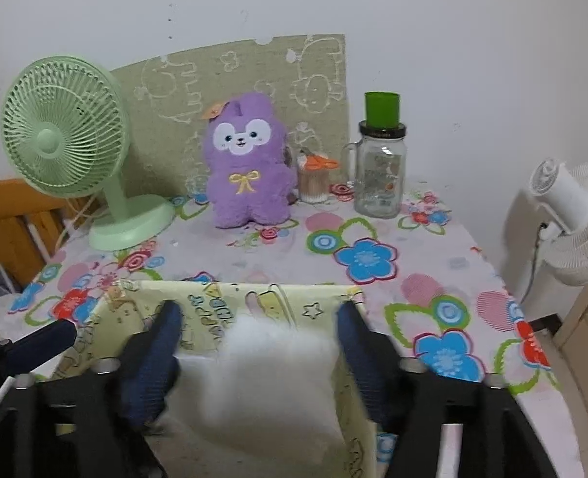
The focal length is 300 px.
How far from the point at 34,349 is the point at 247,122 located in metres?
0.418

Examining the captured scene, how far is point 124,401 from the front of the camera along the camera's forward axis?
6.0 cm

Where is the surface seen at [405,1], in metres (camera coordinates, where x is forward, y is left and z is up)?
(0.378, -0.214, 0.411)

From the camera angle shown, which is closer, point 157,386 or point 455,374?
point 157,386

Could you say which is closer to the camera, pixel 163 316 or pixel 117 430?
pixel 117 430

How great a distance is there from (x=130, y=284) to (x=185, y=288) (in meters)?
0.050

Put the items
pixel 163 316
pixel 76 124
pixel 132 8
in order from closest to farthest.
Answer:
1. pixel 163 316
2. pixel 76 124
3. pixel 132 8

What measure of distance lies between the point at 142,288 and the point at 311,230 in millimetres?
274

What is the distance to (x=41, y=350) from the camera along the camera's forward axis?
0.398ft

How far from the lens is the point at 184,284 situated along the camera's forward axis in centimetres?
20.9

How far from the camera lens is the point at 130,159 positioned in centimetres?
52.7

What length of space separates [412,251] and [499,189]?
41.3 cm

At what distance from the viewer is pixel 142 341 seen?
3.23 inches

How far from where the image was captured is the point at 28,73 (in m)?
0.223

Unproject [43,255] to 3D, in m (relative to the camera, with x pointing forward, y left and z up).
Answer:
(0.646, 0.722, -0.056)

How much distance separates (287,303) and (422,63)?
1.638ft

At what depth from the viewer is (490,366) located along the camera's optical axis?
224 mm

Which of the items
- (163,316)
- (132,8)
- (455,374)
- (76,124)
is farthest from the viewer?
(132,8)

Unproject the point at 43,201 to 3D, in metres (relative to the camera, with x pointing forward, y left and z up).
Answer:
(0.526, 0.592, 0.086)

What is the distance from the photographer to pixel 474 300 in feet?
0.971

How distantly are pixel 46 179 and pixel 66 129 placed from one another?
0.089m

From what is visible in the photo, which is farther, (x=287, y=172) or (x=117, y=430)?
(x=287, y=172)

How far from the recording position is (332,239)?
0.417 m
